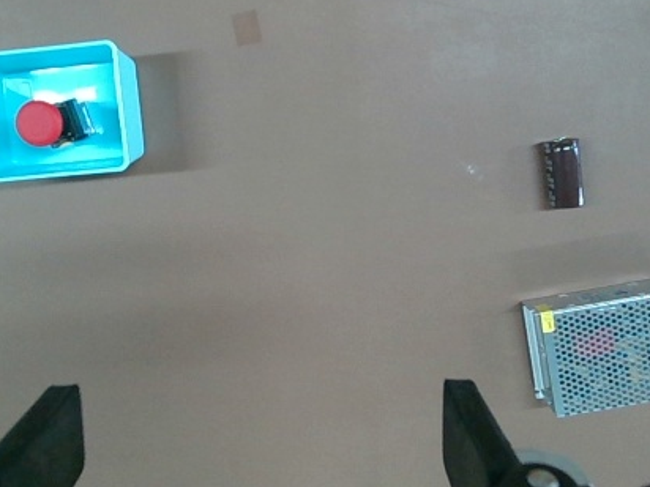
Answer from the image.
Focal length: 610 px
Prompt: find the forward offset of the red button at pixel (x=37, y=122) from the fingertips along the gripper's axis
Use cm.
Response: ~34.3 centimeters

Prompt: The red button at pixel (x=37, y=122) relative to the end effector axis, up/down, as seen from the wrist camera (cm)?
Response: 6.8 centimeters up

Prompt: Left or right: where is the red button at pixel (x=37, y=122) relative to the jaws?
Response: left

